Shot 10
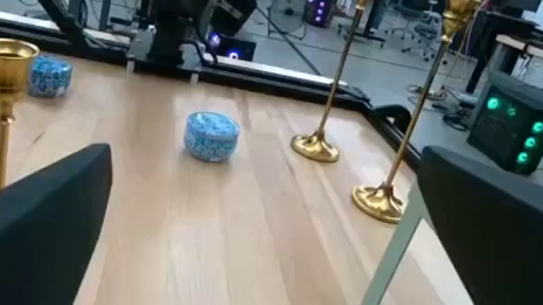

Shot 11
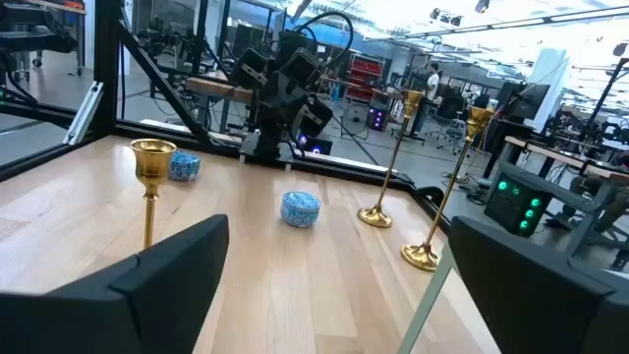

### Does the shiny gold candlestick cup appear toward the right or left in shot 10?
Left.

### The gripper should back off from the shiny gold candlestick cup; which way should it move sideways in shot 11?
Right.

